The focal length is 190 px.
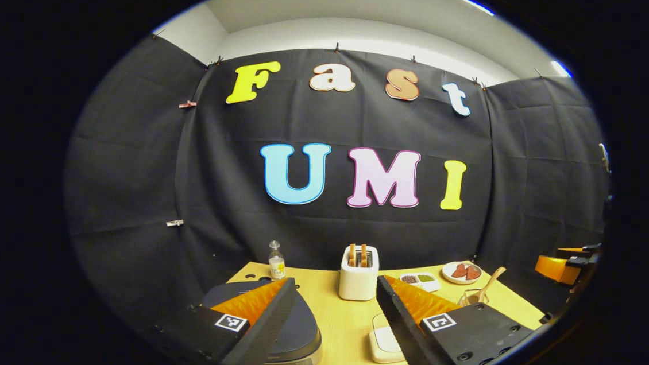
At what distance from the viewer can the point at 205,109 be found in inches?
32.33

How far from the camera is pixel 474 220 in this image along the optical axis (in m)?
0.65

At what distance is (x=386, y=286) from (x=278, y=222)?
72.7 cm

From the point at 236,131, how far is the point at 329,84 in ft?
1.72

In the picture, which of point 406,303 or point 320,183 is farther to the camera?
point 320,183

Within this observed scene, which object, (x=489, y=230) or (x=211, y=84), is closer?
(x=489, y=230)

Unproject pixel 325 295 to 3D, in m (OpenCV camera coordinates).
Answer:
(-0.003, 0.450, 0.532)

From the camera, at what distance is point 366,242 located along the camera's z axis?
0.74m

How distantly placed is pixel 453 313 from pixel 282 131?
33.96 inches

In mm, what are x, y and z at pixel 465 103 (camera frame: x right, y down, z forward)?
(766, -533, 706)

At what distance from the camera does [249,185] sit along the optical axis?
0.80m

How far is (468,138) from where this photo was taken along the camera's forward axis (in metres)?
0.69

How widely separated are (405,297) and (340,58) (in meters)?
1.13

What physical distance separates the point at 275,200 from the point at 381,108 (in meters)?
0.66

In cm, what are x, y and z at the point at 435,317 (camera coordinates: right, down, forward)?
(5.1, 7.1, 5.1)

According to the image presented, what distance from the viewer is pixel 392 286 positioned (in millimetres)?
104

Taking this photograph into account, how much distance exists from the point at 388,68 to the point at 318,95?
41.6 centimetres

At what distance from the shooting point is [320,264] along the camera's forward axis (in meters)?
0.75

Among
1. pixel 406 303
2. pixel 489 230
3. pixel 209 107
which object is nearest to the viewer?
pixel 406 303

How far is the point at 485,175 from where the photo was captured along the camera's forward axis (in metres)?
0.67

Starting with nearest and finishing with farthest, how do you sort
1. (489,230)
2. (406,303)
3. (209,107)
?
(406,303), (489,230), (209,107)

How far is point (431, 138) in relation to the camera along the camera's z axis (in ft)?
2.31
